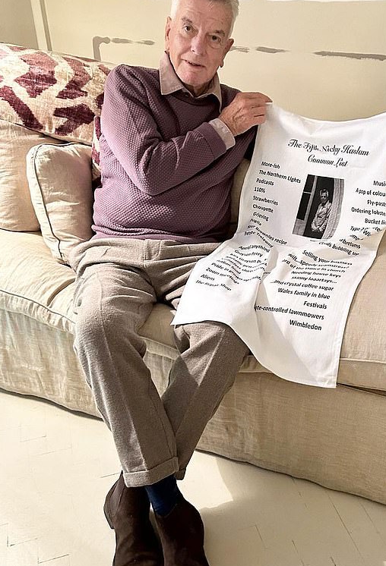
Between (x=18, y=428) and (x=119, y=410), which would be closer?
(x=119, y=410)

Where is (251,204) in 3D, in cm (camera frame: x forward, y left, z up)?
(177, -17, 22)

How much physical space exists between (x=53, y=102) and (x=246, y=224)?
72 cm

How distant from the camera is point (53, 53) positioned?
6.82 ft

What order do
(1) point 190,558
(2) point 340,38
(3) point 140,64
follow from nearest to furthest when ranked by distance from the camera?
(1) point 190,558
(2) point 340,38
(3) point 140,64

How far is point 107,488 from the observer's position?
158 cm

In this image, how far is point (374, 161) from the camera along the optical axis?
1.63 meters

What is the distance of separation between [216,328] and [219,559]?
0.51 metres

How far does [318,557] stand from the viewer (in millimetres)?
1387

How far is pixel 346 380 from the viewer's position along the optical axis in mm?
1403

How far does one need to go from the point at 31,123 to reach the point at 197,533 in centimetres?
129

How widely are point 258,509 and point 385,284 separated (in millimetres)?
619

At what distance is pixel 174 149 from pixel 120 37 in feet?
3.48

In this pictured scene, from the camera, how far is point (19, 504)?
1.54 meters

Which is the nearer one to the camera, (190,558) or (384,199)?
(190,558)

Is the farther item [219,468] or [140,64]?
[140,64]

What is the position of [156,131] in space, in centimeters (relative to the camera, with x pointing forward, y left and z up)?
(165, 9, 40)

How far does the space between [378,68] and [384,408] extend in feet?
3.75

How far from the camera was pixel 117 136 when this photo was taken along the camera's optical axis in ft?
5.39

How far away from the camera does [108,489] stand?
1.58 meters

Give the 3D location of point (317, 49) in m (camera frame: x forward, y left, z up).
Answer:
(2.08, -0.41, 0.77)

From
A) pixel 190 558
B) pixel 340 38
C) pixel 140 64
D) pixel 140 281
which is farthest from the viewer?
pixel 140 64

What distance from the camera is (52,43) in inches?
105
